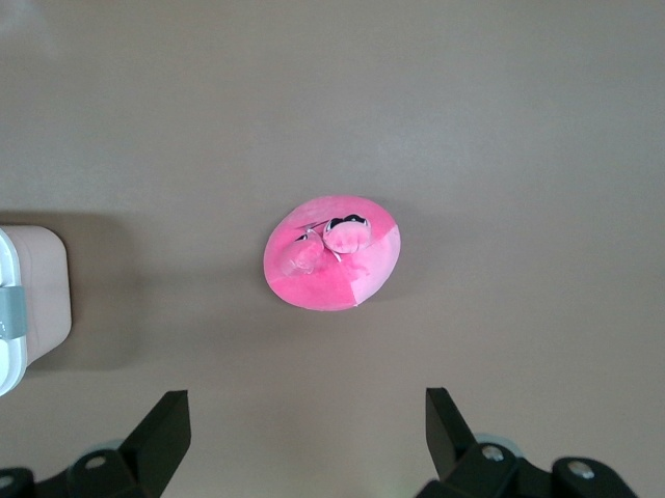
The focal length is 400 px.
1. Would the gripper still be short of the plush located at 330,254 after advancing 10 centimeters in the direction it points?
Yes.
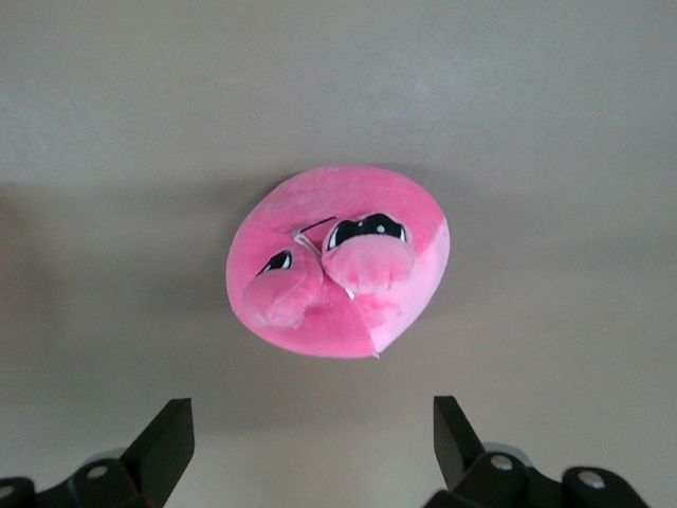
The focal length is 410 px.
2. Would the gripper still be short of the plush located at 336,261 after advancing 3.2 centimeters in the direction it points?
Yes.
